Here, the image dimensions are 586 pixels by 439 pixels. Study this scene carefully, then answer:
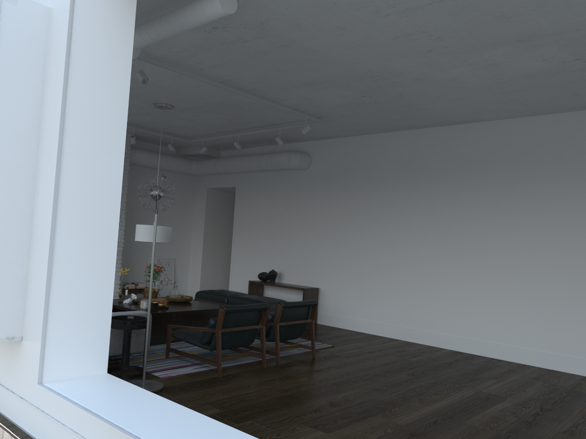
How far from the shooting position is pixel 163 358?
557 cm

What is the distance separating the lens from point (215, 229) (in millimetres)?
11273

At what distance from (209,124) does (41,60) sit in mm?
4800

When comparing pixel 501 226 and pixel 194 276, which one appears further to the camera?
pixel 194 276

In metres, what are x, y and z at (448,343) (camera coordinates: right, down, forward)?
(2.20, 1.75, 7.17)

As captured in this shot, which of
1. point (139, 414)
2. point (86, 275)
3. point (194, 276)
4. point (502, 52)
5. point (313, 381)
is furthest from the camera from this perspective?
point (194, 276)

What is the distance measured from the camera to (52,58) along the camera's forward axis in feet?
11.7

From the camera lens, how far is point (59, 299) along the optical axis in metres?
2.55

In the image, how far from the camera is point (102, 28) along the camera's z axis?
2700 mm

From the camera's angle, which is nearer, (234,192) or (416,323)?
(416,323)

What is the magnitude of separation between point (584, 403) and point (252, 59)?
15.4 ft

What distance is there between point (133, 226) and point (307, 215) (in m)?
3.64

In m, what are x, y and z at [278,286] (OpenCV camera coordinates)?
(-0.25, 1.17, 8.86)

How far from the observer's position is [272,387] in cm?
475

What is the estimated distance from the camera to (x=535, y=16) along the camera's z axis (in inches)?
154

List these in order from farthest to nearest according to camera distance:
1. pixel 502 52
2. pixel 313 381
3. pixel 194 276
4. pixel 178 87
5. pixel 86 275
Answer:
pixel 194 276 > pixel 178 87 > pixel 313 381 > pixel 502 52 > pixel 86 275

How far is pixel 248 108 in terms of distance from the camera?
23.7 ft

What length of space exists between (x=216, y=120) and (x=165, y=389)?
473 cm

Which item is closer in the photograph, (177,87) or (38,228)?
(38,228)

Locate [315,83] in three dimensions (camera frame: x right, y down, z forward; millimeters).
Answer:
(255, -1580, 5876)

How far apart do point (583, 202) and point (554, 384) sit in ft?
7.32

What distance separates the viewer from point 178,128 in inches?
349

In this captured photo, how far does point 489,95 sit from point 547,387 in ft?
10.8
